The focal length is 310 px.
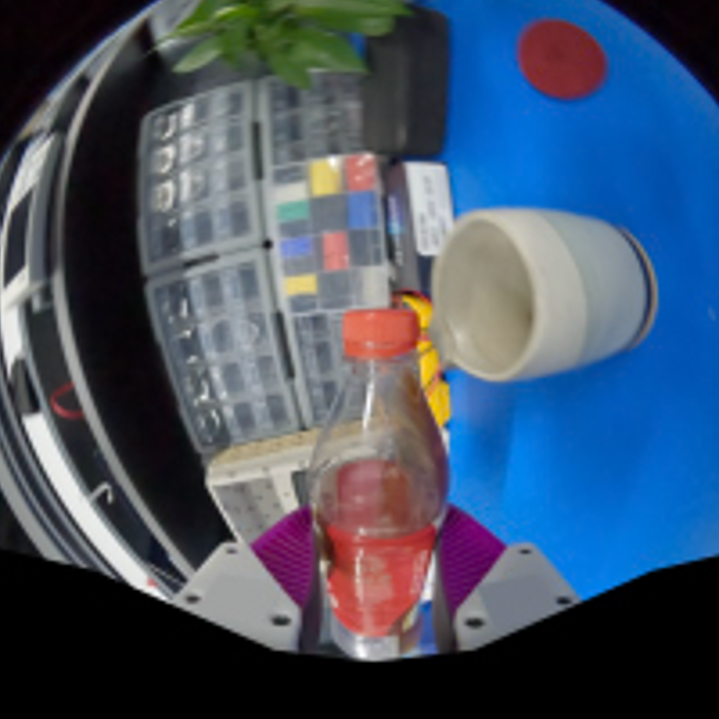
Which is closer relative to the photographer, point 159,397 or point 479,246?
point 479,246

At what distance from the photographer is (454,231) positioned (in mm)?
126

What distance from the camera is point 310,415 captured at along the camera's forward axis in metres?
0.470

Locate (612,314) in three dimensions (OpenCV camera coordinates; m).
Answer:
(0.108, -0.021, 0.101)

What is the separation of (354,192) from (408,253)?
10.1 cm

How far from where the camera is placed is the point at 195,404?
1.372 ft

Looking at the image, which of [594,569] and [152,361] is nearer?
[594,569]

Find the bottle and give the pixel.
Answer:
(379, 479)

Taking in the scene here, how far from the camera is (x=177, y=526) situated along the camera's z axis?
372 mm

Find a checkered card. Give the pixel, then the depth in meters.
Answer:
(332, 235), 0.347 meters

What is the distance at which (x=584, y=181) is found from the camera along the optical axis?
0.434ft

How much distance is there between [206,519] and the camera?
0.501 metres

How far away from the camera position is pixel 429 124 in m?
0.244

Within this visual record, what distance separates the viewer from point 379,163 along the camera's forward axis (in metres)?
0.315

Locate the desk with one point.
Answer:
(656, 192)

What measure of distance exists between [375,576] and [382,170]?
1.234ft

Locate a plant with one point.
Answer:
[289, 19]

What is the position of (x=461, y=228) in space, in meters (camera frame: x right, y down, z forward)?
(0.043, -0.057, 0.123)

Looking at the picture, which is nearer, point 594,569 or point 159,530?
point 594,569

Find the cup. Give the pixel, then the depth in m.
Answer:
(541, 292), 0.092 m

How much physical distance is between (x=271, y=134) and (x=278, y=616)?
478 mm

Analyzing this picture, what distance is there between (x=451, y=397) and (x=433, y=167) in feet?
0.955
